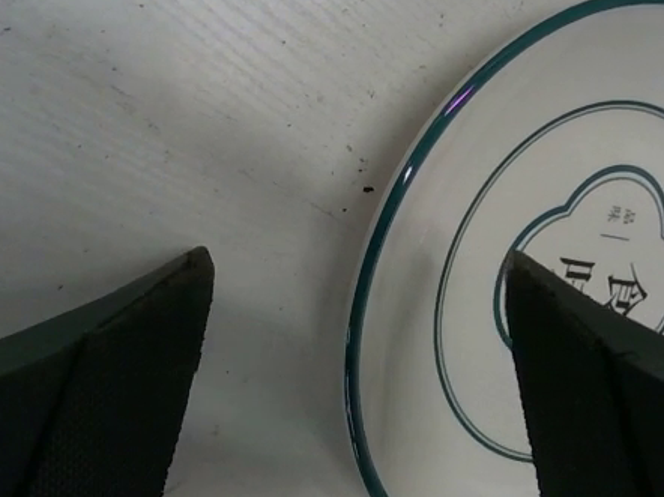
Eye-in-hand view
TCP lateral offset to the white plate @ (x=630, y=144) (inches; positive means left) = -3.7
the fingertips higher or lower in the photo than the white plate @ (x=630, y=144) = lower
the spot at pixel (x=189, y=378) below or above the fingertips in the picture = below
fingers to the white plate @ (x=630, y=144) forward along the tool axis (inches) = 2.5
